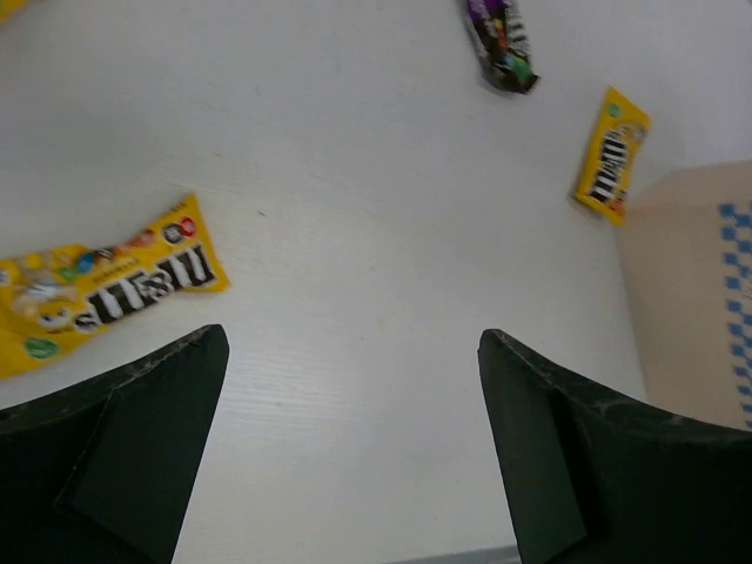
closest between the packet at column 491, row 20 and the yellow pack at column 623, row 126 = packet
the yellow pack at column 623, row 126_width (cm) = 5
